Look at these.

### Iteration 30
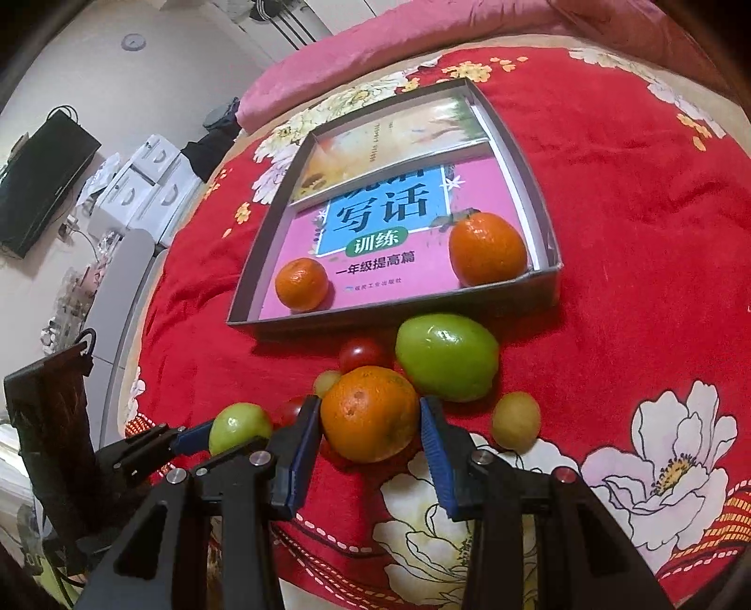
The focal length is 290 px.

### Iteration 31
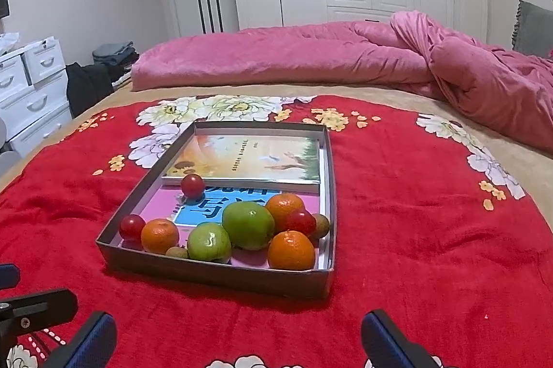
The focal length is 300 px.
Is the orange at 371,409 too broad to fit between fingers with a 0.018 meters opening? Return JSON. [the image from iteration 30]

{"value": true}

